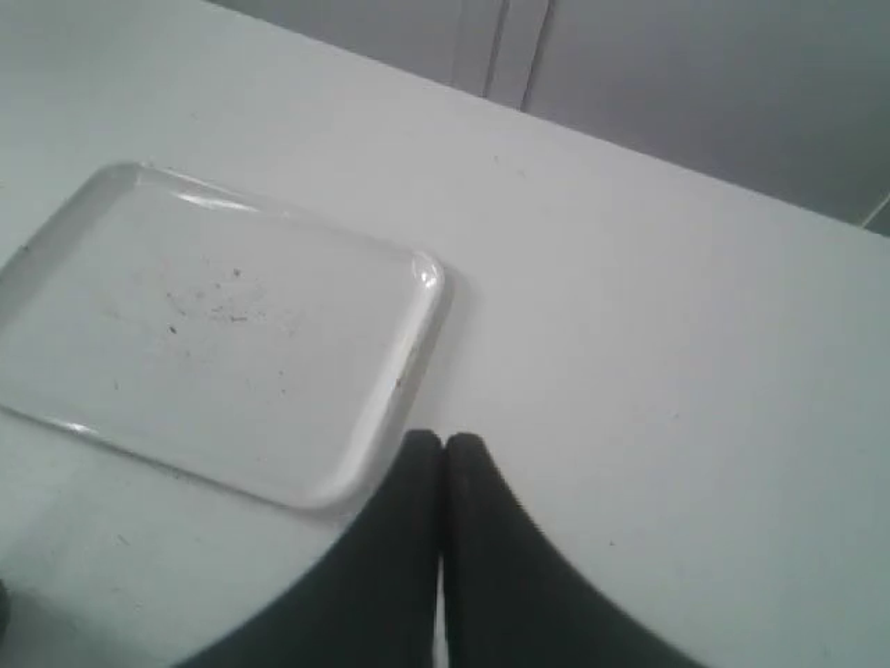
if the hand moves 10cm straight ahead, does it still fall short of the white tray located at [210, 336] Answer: Yes
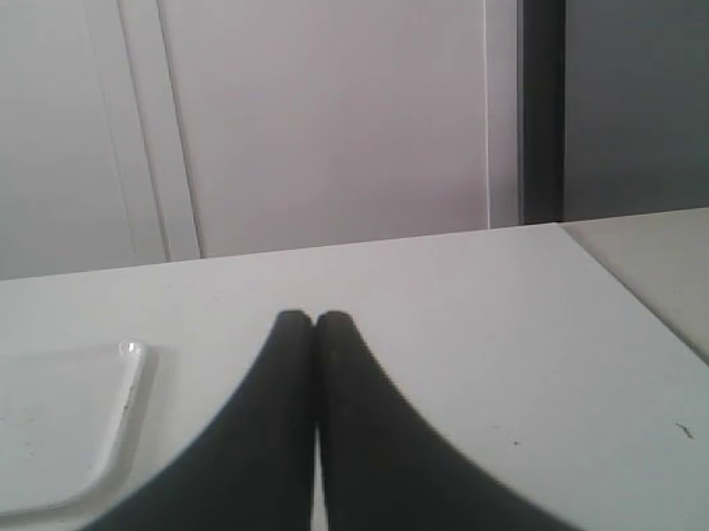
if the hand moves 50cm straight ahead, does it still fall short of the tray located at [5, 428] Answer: No
